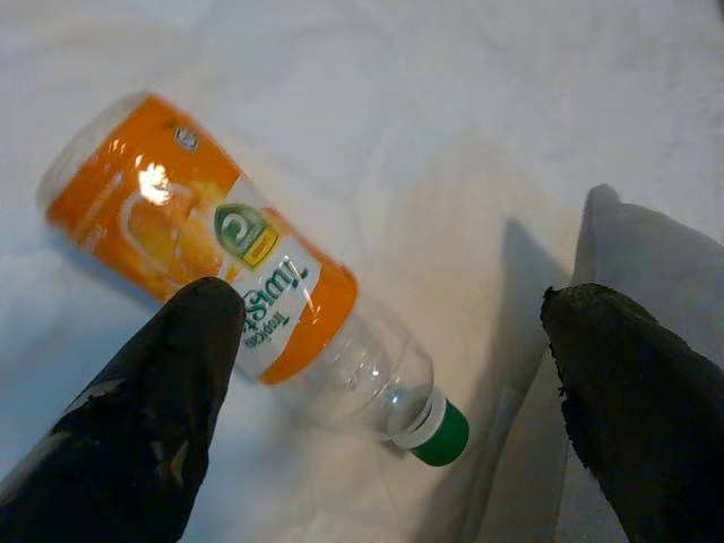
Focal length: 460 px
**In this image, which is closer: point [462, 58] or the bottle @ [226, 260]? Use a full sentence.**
Comparing point [462, 58] and the bottle @ [226, 260], the smaller distance from the camera belongs to the bottle @ [226, 260].

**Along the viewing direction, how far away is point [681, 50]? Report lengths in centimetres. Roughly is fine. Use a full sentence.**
Measured from the camera, point [681, 50] is 59cm away.

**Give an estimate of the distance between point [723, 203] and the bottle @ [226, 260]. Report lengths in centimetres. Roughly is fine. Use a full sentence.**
As the crow flies, point [723, 203] to the bottle @ [226, 260] is 61cm.

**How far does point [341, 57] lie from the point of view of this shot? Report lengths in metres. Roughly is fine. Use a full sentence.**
The distance between the lens and point [341, 57] is 0.26m.

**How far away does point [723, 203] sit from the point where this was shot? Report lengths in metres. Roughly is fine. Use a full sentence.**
In camera coordinates, point [723, 203] has a depth of 0.53m.

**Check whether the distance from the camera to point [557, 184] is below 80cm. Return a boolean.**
true

